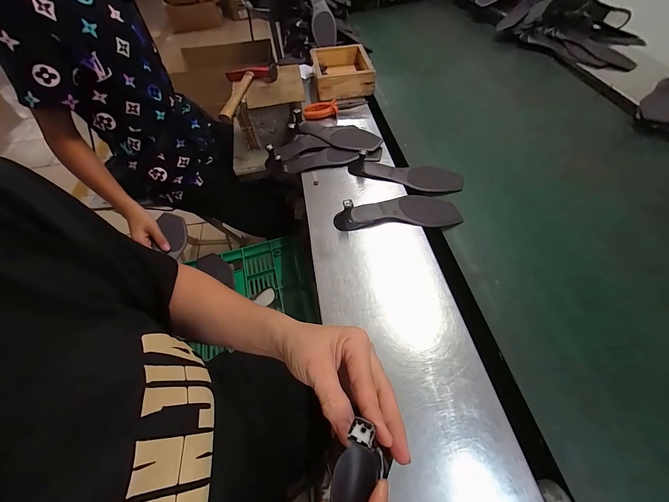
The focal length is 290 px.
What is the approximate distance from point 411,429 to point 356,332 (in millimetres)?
165

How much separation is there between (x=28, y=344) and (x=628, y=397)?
60.9 centimetres

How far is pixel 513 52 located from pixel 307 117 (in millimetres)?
776

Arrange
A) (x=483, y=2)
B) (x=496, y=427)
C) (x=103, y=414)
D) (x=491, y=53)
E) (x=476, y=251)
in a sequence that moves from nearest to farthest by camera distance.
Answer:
1. (x=103, y=414)
2. (x=496, y=427)
3. (x=476, y=251)
4. (x=491, y=53)
5. (x=483, y=2)

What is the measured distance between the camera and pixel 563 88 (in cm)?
81.0

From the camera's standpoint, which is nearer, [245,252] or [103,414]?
[103,414]

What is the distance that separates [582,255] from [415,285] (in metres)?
0.304

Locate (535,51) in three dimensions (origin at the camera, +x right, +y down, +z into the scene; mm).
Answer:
(641, -635, 932)

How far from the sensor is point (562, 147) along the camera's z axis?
25.79 inches

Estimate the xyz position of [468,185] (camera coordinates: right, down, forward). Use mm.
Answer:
(273, -133, 595)

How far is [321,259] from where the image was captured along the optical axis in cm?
49.2

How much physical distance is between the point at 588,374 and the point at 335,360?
0.375 m

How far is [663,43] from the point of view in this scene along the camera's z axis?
4.340 feet

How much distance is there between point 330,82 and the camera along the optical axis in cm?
75.6

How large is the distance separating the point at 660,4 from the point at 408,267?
6.144 feet

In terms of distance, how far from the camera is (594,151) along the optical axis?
0.642 meters

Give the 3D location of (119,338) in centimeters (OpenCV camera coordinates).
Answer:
(-15.3, 6.2, 20.8)

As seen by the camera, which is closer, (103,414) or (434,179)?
(103,414)

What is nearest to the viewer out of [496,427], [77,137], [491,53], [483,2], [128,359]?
[128,359]

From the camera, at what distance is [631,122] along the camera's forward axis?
2.198 feet

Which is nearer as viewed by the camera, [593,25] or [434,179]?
[434,179]

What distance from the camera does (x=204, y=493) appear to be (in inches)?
8.25

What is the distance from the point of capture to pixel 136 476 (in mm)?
181
